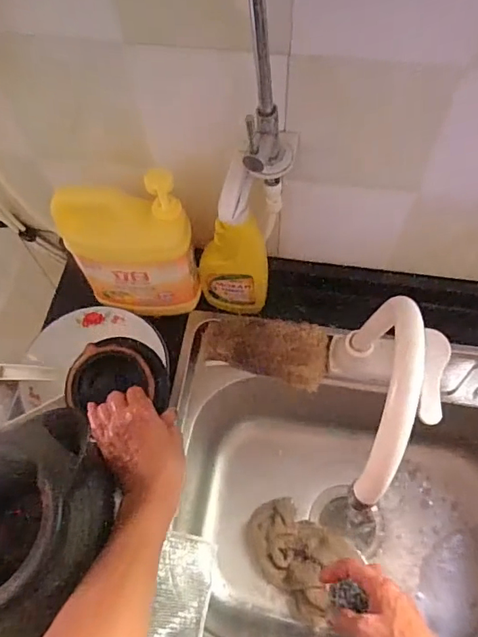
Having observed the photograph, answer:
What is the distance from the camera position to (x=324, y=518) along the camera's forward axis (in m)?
0.737

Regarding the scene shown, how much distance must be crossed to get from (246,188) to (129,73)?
0.155m

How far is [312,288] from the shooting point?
26.80 inches

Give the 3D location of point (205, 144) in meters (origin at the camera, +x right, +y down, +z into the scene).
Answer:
(-0.035, -0.183, 0.513)

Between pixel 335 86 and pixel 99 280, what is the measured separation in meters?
0.357

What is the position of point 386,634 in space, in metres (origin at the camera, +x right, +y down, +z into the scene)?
(0.128, 0.273, 0.422)

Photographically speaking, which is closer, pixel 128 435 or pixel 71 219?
pixel 128 435

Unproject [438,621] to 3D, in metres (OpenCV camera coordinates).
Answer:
(0.271, 0.411, 0.662)

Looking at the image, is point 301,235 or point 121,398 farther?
point 301,235

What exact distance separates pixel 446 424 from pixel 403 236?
32.3cm

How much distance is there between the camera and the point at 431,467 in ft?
2.507

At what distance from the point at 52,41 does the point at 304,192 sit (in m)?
0.320

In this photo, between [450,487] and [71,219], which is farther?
[450,487]

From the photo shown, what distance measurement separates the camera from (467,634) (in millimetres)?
663

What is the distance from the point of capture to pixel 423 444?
779 mm

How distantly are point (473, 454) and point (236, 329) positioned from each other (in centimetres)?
41.3

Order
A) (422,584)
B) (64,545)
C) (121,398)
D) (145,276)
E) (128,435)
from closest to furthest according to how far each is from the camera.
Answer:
1. (64,545)
2. (128,435)
3. (121,398)
4. (145,276)
5. (422,584)

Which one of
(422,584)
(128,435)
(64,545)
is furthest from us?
(422,584)

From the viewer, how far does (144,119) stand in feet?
1.681

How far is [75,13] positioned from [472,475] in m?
0.775

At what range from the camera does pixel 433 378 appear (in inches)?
21.48

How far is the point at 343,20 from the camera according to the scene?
49.7cm

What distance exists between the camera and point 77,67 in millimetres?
468
